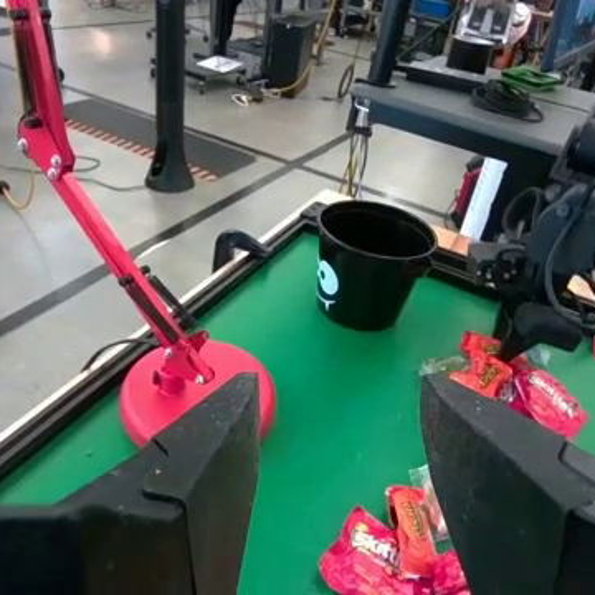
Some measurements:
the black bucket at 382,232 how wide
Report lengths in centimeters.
About 12.6 cm.

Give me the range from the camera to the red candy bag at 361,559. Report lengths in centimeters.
About 41.2 cm.

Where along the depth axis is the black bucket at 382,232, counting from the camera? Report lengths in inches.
About 28.1 in.

